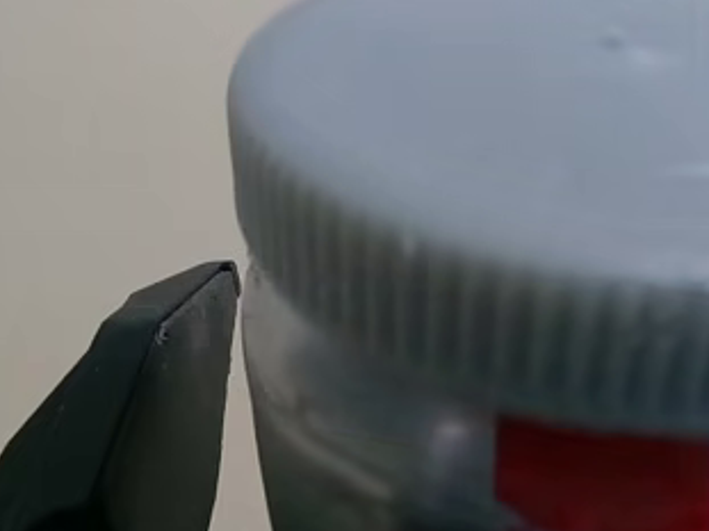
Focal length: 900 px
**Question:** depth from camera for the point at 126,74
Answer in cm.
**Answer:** 31.3

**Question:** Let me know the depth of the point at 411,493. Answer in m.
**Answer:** 0.068

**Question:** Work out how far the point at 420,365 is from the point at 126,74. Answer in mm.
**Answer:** 273

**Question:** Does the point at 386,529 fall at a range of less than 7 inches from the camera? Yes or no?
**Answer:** Yes

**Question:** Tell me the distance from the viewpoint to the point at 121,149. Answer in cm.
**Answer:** 27.2

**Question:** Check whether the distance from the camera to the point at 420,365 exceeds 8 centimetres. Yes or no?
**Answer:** No

